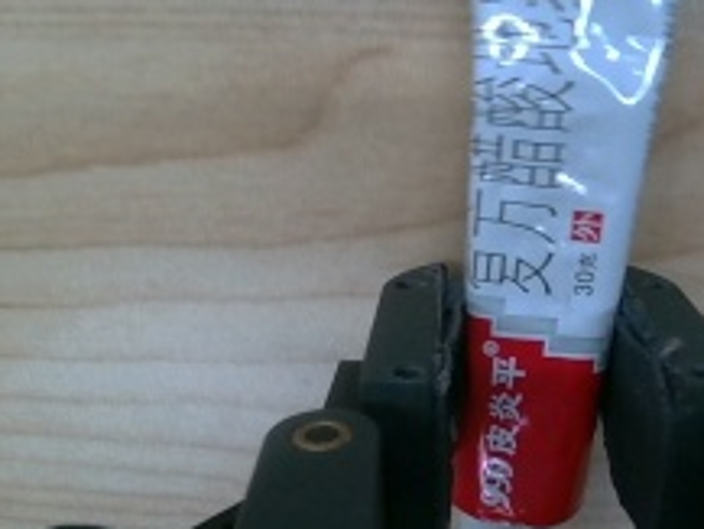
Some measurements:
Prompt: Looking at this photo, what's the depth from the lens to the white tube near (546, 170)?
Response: 0.070 m

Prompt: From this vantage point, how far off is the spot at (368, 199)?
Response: 0.102 m

